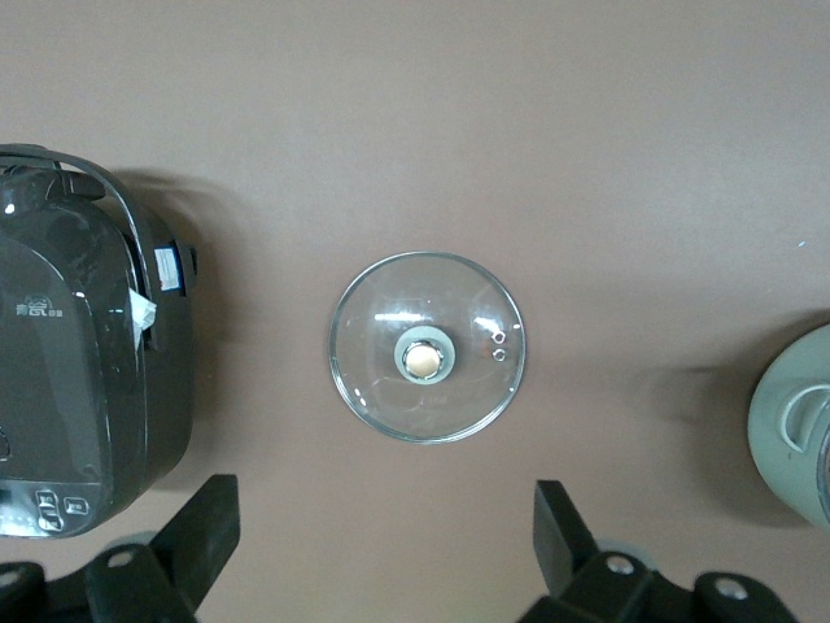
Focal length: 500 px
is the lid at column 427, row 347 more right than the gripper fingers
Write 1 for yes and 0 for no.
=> 1
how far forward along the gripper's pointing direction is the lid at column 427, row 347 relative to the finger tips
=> 39.7 cm
